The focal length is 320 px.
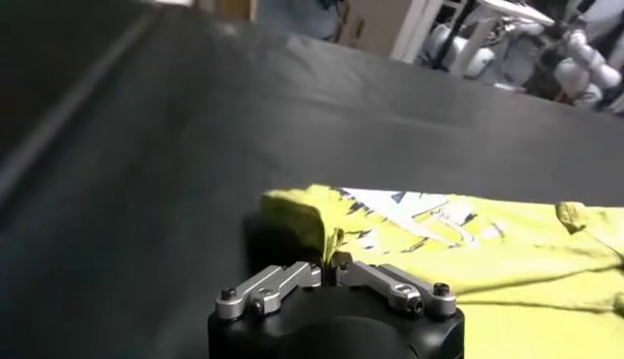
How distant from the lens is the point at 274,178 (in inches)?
12.36

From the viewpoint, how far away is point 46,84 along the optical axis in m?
0.315

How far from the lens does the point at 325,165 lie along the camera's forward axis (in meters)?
0.346

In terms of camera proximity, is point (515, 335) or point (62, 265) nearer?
point (62, 265)

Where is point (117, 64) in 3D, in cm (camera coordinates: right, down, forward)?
(-22.5, -13.3, 36.6)

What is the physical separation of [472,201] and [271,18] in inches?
107.57

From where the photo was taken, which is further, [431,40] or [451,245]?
[431,40]

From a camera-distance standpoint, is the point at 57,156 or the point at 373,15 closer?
the point at 57,156

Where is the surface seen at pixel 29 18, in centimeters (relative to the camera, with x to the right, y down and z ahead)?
(-33.7, -19.4, 38.0)

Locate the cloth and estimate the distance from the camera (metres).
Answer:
[468, 244], 0.292 metres

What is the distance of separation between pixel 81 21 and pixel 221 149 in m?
0.279

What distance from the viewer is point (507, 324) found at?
257 mm

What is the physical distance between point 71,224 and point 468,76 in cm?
317.8

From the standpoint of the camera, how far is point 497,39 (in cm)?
202.5

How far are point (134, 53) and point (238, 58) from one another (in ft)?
0.426

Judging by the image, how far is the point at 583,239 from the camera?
0.321m

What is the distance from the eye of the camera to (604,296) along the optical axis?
0.285 m

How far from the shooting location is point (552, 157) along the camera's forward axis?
1.649 ft
